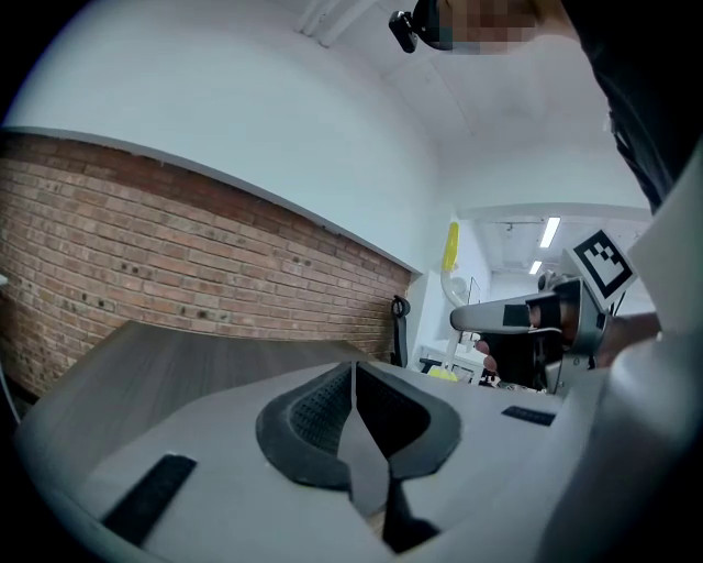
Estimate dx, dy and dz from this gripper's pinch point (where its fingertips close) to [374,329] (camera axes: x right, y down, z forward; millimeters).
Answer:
(163, 336, 1182)

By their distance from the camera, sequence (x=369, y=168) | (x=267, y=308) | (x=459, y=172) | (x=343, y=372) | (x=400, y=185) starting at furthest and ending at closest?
(x=459, y=172), (x=400, y=185), (x=369, y=168), (x=267, y=308), (x=343, y=372)

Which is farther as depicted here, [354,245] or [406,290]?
[406,290]

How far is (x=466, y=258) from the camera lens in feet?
8.439

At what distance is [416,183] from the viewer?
4.282 ft

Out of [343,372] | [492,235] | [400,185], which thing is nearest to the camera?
[343,372]

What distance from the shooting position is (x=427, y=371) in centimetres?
128.6

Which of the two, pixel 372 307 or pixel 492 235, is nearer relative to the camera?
pixel 372 307

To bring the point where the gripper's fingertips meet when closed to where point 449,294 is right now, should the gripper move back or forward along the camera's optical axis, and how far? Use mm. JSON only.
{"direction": "forward", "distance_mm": 72}

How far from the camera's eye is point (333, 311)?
3.345 feet

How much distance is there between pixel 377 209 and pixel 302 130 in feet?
2.023

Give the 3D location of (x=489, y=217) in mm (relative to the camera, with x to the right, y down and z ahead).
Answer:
(1359, -635, 1315)

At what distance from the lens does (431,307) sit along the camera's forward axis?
1503 millimetres

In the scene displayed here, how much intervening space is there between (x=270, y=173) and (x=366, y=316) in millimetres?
1054

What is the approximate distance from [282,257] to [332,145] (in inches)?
25.88

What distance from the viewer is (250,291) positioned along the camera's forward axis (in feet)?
2.292

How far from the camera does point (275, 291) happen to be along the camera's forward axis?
77.5 centimetres

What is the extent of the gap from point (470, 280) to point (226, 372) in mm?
2863

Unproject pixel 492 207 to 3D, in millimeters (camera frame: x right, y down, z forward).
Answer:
(1265, -667, 1163)

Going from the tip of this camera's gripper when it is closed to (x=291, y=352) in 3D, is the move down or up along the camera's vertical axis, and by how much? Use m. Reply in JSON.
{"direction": "down", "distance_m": 0.276}

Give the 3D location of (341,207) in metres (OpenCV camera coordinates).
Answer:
(-0.061, -0.386, 0.824)

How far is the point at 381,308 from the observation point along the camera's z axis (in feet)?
4.356

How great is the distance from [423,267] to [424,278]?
0.337 ft

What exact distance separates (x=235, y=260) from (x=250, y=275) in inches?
3.86

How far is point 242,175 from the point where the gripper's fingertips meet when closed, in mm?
748

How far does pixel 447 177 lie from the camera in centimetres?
153.3
